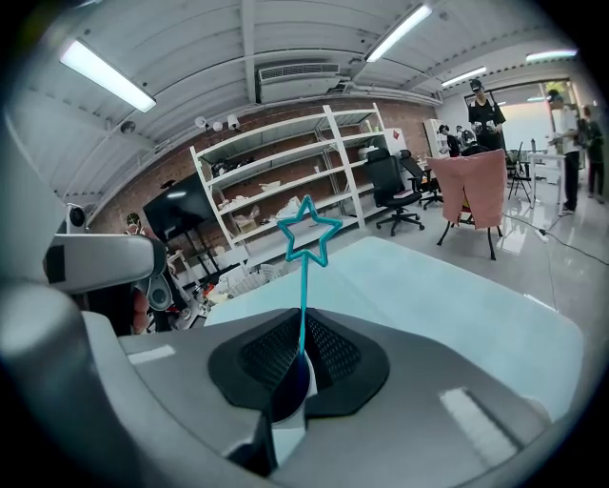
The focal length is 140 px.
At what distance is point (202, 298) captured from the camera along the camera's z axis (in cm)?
181.6

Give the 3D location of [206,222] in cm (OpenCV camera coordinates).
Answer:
(-170.6, -30.1, 220.1)

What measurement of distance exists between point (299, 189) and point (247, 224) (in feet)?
3.608

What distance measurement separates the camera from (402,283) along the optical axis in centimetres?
26.6

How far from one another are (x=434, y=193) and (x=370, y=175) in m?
1.287

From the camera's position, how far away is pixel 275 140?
212.4cm

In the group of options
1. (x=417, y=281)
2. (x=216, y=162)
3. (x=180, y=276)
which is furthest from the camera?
(x=180, y=276)

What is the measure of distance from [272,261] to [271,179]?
54.22 inches

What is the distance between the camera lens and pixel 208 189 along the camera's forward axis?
159.3cm

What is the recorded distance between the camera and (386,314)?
0.730ft

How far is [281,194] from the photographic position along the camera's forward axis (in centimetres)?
236.8

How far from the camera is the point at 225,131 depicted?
1.931 m

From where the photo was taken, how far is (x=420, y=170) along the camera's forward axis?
1992 mm

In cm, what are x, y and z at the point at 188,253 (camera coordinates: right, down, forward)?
(-208.4, 23.9, 217.9)

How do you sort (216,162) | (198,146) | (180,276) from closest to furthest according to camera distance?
(216,162), (198,146), (180,276)

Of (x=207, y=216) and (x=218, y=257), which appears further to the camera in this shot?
(x=218, y=257)

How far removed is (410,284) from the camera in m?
0.255

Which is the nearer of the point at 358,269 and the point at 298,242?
the point at 358,269

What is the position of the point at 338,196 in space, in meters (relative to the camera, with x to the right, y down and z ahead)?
(0.528, -0.666, 2.130)

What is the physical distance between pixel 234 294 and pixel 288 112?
293.7 centimetres

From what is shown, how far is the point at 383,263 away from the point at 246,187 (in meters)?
2.431

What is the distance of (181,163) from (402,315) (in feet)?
10.575

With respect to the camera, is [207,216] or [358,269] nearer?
[358,269]
